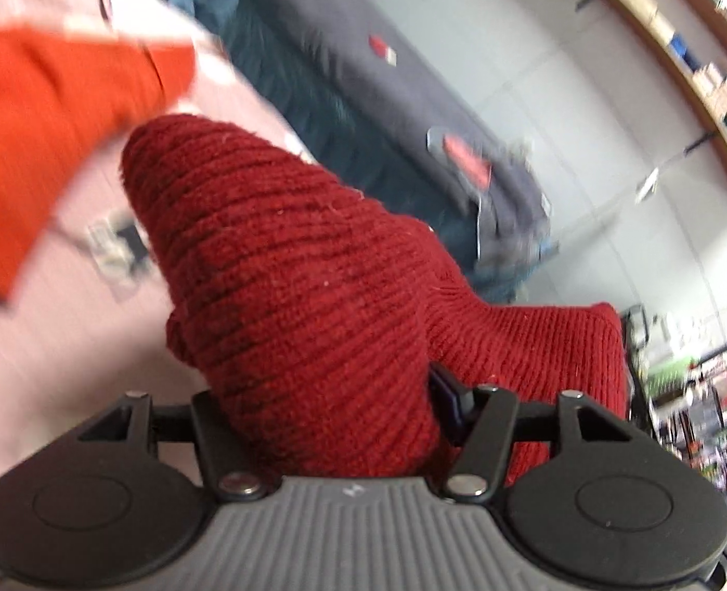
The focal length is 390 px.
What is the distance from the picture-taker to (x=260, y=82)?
1.017 metres

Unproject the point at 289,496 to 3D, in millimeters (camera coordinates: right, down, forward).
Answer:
(-12, 34, 59)

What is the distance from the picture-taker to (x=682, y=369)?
0.897 m

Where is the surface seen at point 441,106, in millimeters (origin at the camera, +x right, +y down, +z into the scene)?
(244, -577, 1074)

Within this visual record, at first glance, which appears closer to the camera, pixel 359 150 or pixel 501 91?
pixel 359 150

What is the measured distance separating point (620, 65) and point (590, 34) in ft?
0.566

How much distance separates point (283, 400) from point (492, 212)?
0.853 metres

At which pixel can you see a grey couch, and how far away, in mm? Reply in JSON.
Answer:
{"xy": [348, 48], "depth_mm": 890}

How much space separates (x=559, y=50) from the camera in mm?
1118

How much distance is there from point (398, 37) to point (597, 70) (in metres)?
0.804

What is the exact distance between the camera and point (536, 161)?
4.200 feet

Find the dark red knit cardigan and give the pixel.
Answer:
[296, 282]

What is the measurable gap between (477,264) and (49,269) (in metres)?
0.863

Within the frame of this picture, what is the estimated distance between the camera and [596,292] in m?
1.217

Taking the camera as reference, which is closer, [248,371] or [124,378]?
[248,371]

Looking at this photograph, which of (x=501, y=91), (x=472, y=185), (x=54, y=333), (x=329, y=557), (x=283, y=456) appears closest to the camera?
(x=329, y=557)

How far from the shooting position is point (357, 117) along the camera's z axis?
90.5 cm

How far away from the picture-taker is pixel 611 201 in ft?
3.661

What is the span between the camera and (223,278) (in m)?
0.077
